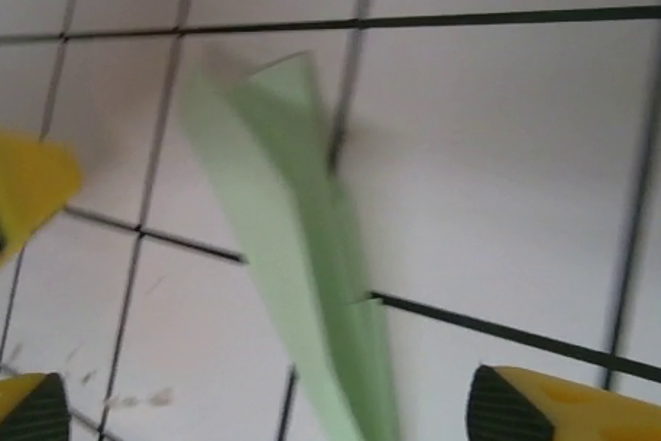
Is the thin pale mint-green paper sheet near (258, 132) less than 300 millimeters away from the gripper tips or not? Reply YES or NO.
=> YES
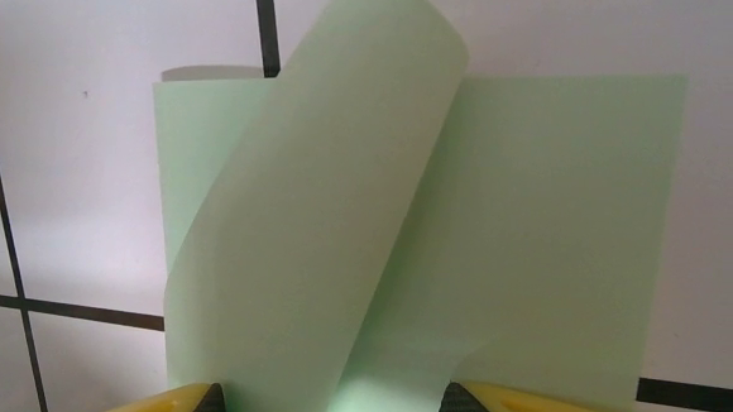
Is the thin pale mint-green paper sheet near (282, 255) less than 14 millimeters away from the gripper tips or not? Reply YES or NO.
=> NO
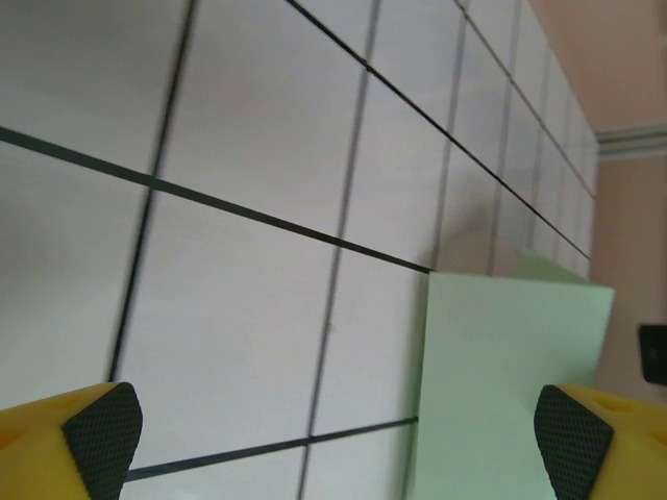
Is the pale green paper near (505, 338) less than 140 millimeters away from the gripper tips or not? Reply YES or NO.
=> NO
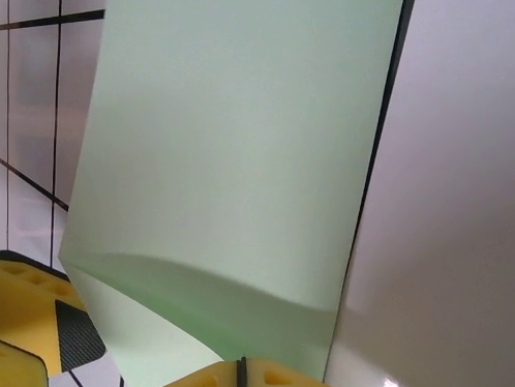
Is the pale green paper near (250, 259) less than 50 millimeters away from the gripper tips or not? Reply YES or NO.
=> YES
